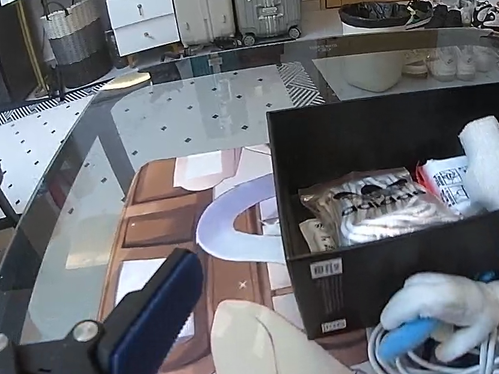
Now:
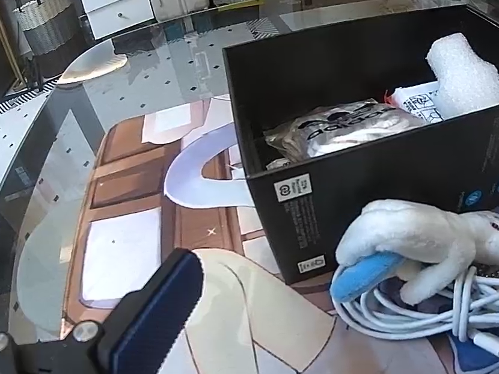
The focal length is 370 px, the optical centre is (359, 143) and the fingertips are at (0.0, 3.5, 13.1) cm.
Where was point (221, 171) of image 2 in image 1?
[252, 225]
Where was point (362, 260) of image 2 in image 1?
[406, 325]
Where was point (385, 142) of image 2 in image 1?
[412, 234]
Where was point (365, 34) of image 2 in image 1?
[401, 108]
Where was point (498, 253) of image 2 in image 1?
out of view
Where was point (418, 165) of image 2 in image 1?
[443, 249]
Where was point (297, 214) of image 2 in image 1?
[327, 288]
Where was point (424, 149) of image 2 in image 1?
[450, 239]
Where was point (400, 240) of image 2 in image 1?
[441, 307]
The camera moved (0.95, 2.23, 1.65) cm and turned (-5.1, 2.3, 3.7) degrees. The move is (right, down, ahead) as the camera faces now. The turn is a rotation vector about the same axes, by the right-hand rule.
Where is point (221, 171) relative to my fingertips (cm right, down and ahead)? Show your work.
Match in image 1: (252, 225)
Lens distortion: too large to triangulate
Depth ≈ 23.2 cm
Right of the camera ≈ -9.1 cm
Down from the camera ≈ 1.9 cm
From the fingertips = (right, down, depth) - fingertips = (-9.1, 1.9, 23.2) - (0.0, 3.5, 13.1) = (-9.1, -1.6, 10.1) cm
If I closed now, would that point be between the fingertips? no
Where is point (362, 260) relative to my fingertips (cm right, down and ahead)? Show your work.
Match in image 1: (406, 325)
Lens distortion: too large to triangulate
Depth ≈ 13.2 cm
Right of the camera = (x - centre x) * depth / focal length = (362 - 359) * 13.2 / 370 = 0.1 cm
Down from the camera = (y - centre y) * depth / focal length = (260 - 143) * 13.2 / 370 = 4.2 cm
From the fingertips = (right, down, depth) - fingertips = (0.1, 4.2, 13.2) - (0.0, 3.5, 13.1) = (0.1, 0.7, 0.1) cm
If I closed now, would that point be between the fingertips? yes
